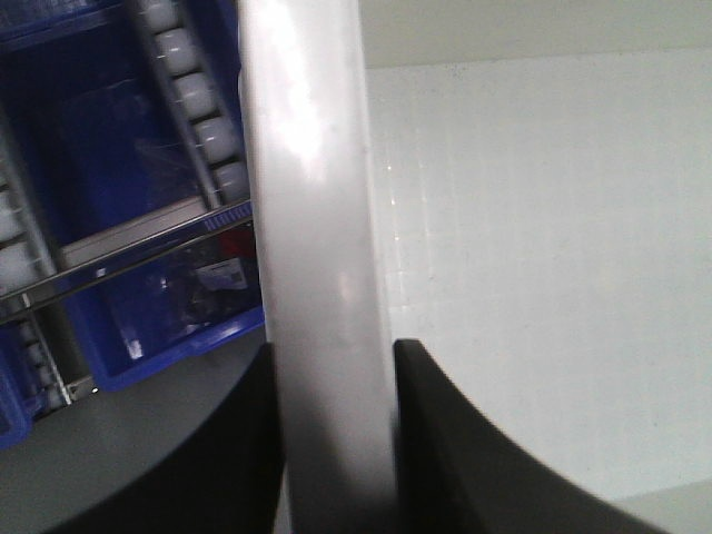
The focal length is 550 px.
What's the distance from my viewpoint to the surface at (532, 474)? Give it in cm. Round it. Just the number. Answer: 7
The surface at (549, 507) or the surface at (379, 477): which one is nearer the camera? Answer: surface at (549, 507)
ok so the surface at (405, 398) and the surface at (240, 508), which one is further away from the camera in this shot Answer: surface at (405, 398)
What's the depth to the surface at (377, 286)? Give it in cm. Round it. Just the number. Answer: 9
How far into the scene is the surface at (502, 515), counting from the camera? Give it in cm. Round it. Just the number. Answer: 6
